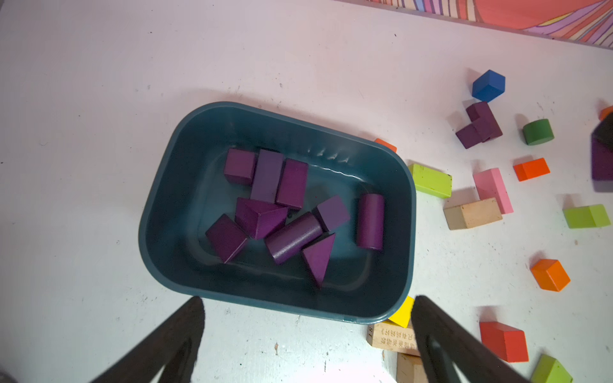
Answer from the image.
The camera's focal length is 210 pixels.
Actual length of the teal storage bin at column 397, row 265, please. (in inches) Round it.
10 in
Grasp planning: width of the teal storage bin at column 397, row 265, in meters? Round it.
0.16 m
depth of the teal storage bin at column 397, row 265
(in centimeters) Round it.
22 cm
